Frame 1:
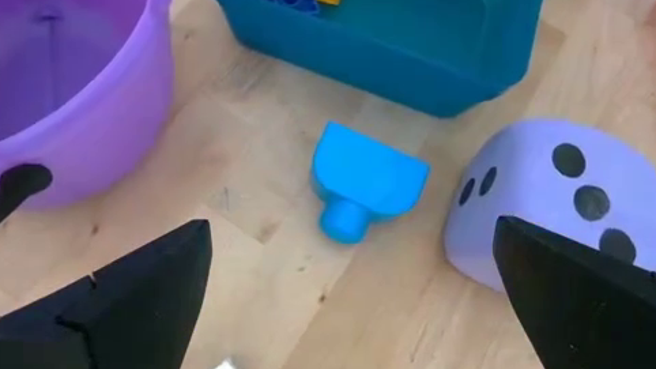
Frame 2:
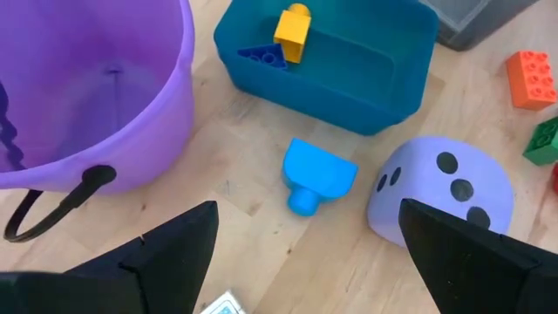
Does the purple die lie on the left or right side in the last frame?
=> Right
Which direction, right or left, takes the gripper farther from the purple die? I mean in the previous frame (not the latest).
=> Left
